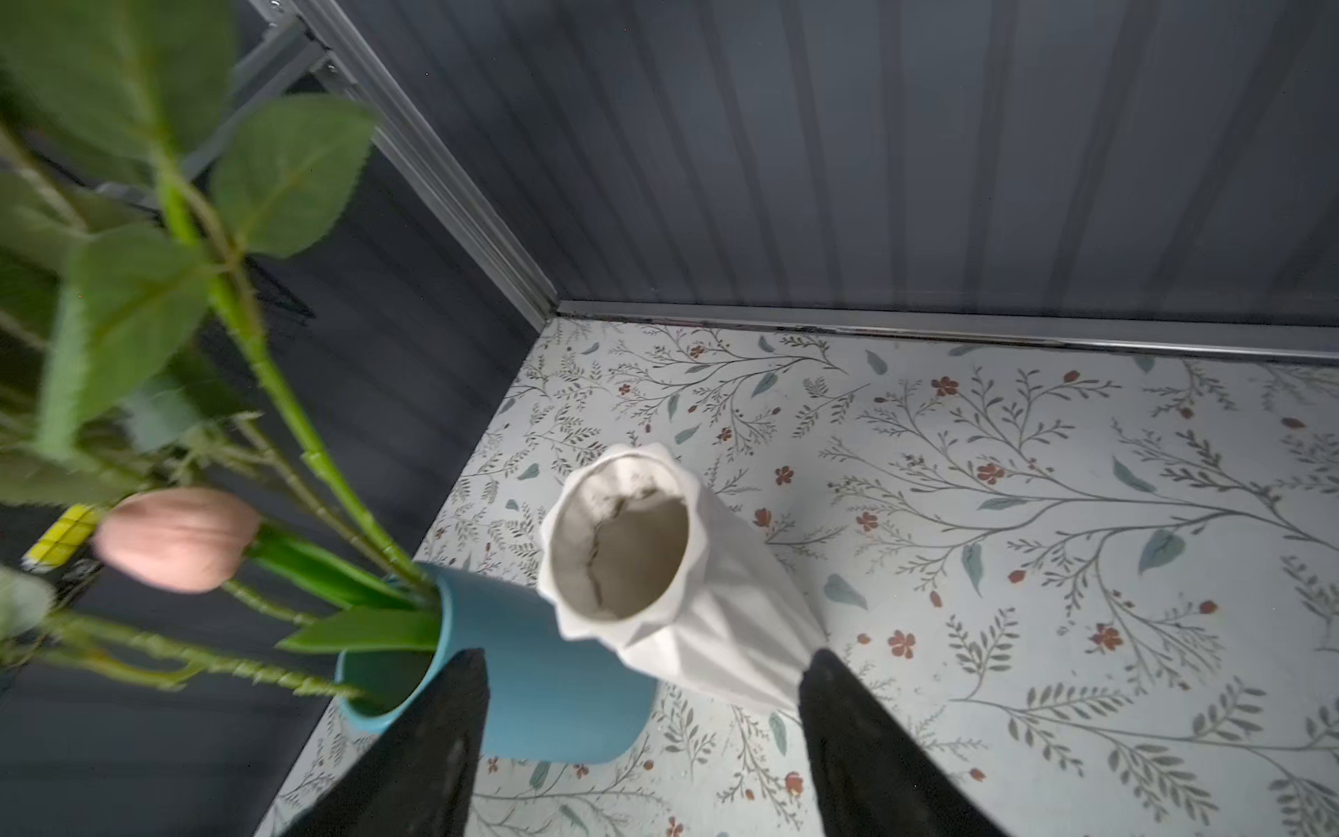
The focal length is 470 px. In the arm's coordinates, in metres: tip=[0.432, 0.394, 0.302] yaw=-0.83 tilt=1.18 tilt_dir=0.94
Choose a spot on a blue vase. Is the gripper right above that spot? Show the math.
Blue vase: pixel (569, 702)
Spot straight below the gripper: (834, 760)
Gap right in the picture ≈ -0.130 m
Gap up in the picture ≈ 0.025 m
Picture right, in the arm's axes = (cos(yaw), sin(yaw)) = (cos(-0.83), sin(-0.83)) = (0.675, -0.738)
Picture up, in the arm's axes = (-sin(yaw), cos(yaw)) = (0.738, 0.675)
Move = gap right × picture right + gap up × picture up = -0.130 × (0.675, -0.738) + 0.025 × (0.738, 0.675) = (-0.069, 0.113) m
Target = tip + move = (0.432, 0.394) + (-0.069, 0.113) = (0.363, 0.507) m
Distance to move = √((-0.069)² + 0.113²) = 0.132 m
Lined up (within 0.02 m)? 0.132 ≥ 0.02, so no
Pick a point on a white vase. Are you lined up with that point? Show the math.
White vase: pixel (667, 605)
Spot straight below the gripper: (834, 760)
Gap right in the picture ≈ -0.014 m
Gap up in the picture ≈ 0.028 m
Picture right, in the arm's axes = (cos(yaw), sin(yaw)) = (cos(-0.83), sin(-0.83)) = (0.675, -0.738)
Picture up, in the arm's axes = (-sin(yaw), cos(yaw)) = (0.738, 0.675)
Move = gap right × picture right + gap up × picture up = -0.014 × (0.675, -0.738) + 0.028 × (0.738, 0.675) = (0.011, 0.029) m
Target = tip + move = (0.432, 0.394) + (0.011, 0.029) = (0.443, 0.423) m
Distance to move = √(0.011² + 0.029²) = 0.031 m
Lined up (within 0.02 m)? 0.031 ≥ 0.02, so no
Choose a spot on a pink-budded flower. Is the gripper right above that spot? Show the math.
Pink-budded flower: pixel (174, 536)
Spot straight below the gripper: (834, 760)
Gap right in the picture ≈ -0.173 m
Gap up in the picture ≈ 0.052 m
Picture right, in the arm's axes = (cos(yaw), sin(yaw)) = (cos(-0.83), sin(-0.83)) = (0.675, -0.738)
Picture up, in the arm's axes = (-sin(yaw), cos(yaw)) = (0.738, 0.675)
Move = gap right × picture right + gap up × picture up = -0.173 × (0.675, -0.738) + 0.052 × (0.738, 0.675) = (-0.078, 0.163) m
Target = tip + move = (0.432, 0.394) + (-0.078, 0.163) = (0.354, 0.557) m
Distance to move = √((-0.078)² + 0.163²) = 0.181 m
Lined up (within 0.02 m)? 0.181 ≥ 0.02, so no
